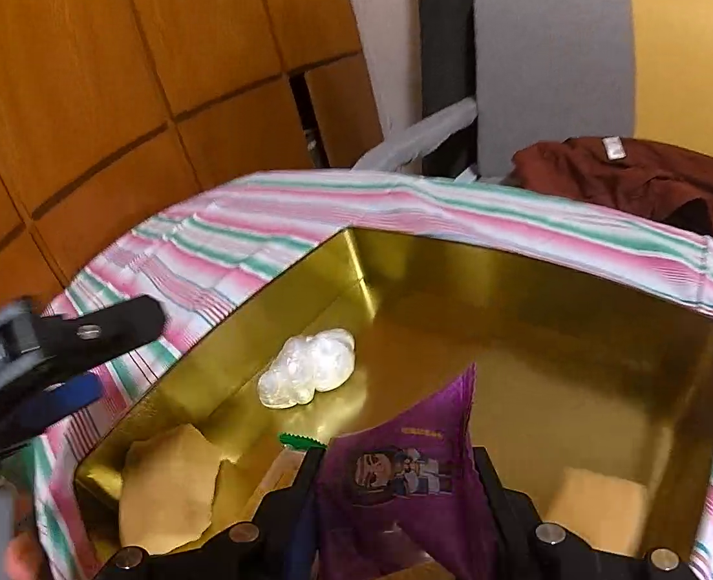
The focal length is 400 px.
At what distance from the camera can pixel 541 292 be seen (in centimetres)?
22.5

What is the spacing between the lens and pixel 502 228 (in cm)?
34.7

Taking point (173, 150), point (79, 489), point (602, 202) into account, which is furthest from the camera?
point (173, 150)

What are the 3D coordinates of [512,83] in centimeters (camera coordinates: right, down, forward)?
(34.2, -49.7, 78.5)

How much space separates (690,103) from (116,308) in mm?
937

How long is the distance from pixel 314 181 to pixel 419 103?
885 mm

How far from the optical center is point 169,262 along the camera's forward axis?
0.509 meters

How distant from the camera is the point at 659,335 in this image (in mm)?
173

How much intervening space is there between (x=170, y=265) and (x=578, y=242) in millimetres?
486

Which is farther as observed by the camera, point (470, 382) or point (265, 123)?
point (265, 123)

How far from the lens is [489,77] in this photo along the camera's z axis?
0.815 m

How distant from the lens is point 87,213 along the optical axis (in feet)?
2.248

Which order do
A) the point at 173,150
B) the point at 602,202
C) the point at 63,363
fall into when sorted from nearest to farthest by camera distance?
the point at 63,363, the point at 602,202, the point at 173,150

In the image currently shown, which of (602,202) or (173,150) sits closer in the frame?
(602,202)

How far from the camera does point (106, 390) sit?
1.028 feet

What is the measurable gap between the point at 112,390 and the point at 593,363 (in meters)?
0.392

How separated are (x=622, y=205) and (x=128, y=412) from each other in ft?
2.523

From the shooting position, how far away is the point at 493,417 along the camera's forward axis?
0.200m

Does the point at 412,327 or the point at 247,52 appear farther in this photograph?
the point at 247,52

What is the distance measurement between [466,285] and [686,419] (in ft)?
0.550

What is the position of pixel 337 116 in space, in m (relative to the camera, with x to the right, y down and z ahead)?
(-0.071, -0.560, 1.195)

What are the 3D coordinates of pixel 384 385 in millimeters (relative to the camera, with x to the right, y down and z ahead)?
(17, 60, 242)

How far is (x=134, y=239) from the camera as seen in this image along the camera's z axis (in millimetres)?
663
